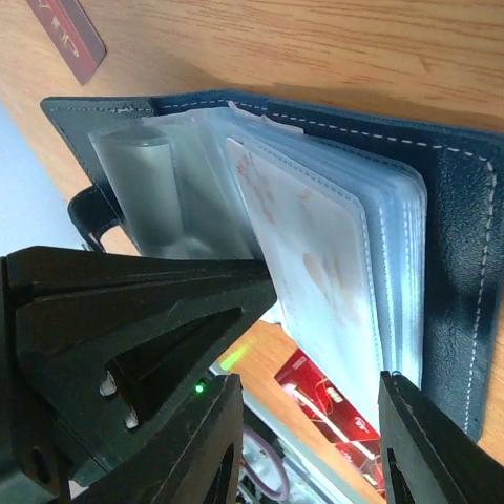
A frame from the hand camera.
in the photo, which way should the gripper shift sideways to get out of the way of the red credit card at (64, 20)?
right
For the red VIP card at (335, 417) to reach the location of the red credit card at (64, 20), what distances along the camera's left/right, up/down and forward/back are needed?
11 cm to the left, 18 cm up, 5 cm back
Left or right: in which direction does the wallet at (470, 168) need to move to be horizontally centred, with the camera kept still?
left
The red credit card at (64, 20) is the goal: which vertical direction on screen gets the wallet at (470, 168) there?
up
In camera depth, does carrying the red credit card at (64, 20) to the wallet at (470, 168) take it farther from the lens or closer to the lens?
closer
